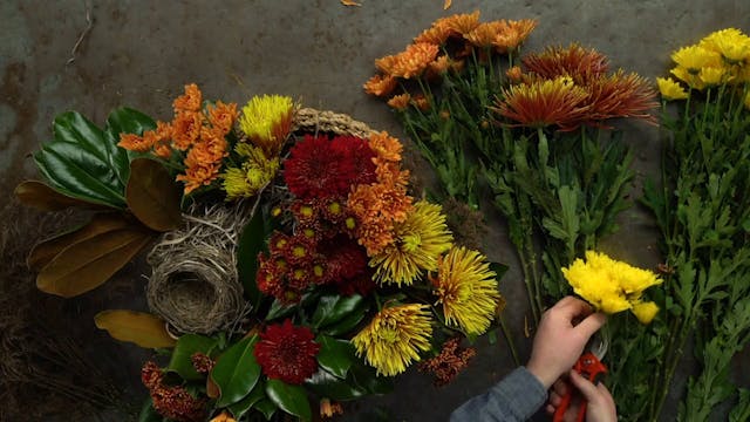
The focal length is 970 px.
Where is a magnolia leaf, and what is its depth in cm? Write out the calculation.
Pixel: (91, 261)
Edges: (39, 288), (151, 232)
Span in pixels = sqrt((151 - 39)**2 + (288 - 232)**2) = 125 px
Real span ~ 14.9 cm
Distance = focal length * real span / span in pixels = 970 * 14.9 / 125 = 115.6 cm
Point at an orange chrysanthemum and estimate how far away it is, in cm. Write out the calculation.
Pixel: (544, 103)
Edges: (496, 103), (584, 103)
Span in pixels = 584 - 496 = 88 px
Real span ~ 10.6 cm
Distance = focal length * real span / span in pixels = 970 * 10.6 / 88 = 116.8 cm
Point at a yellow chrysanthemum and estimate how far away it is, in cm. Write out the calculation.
Pixel: (612, 284)
Edges: (563, 269), (658, 308)
Span in pixels = sqrt((658 - 563)**2 + (308 - 269)**2) = 103 px
Real span ~ 11.9 cm
Distance = focal length * real span / span in pixels = 970 * 11.9 / 103 = 112.1 cm
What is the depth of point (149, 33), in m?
1.36
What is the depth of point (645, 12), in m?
1.27
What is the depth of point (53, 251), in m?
1.15
